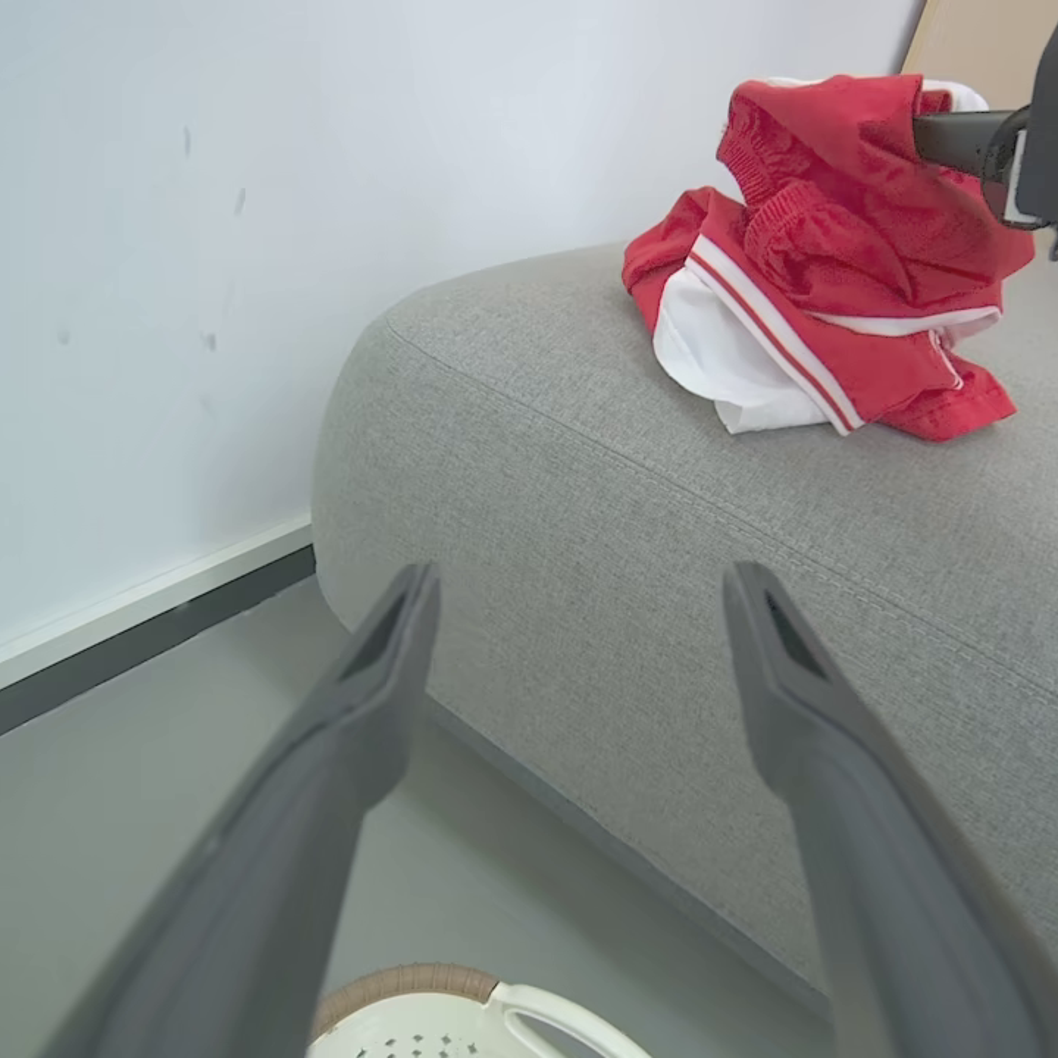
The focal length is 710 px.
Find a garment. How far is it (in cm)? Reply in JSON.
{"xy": [813, 288], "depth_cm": 34.3}
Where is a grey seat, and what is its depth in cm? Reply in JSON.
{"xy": [1008, 563], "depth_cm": 32.1}
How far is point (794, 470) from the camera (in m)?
0.346
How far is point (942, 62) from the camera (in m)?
1.141
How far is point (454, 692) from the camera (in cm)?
45.1
